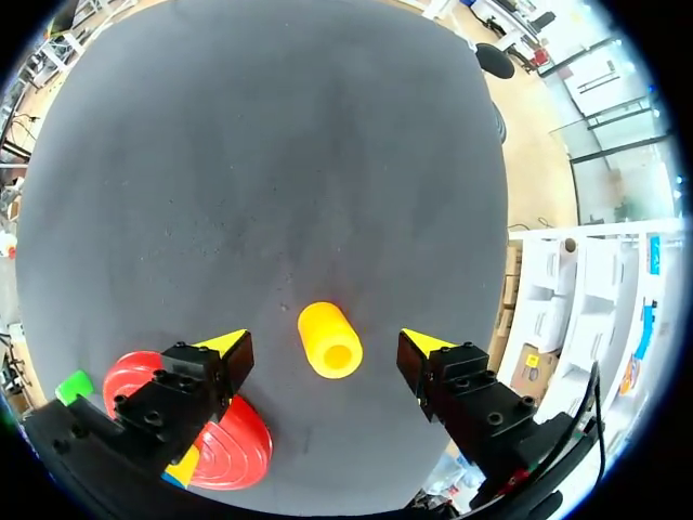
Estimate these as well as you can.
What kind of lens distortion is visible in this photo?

Fisheye (wide-angle) distortion

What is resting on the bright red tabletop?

The tabletop is dark grey, not red

What is the distance between the camera and point (489, 118)?

The distance from the camera to point (489, 118) is 18.2cm.

Is the orange cylinder at (329, 339) further back in the scene than point (219, 192)?

no

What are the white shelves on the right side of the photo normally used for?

Storing things

Estimate how far from the lens point (236, 230) is.

Relative to the camera, point (236, 230) sits at a depth of 14.1cm.

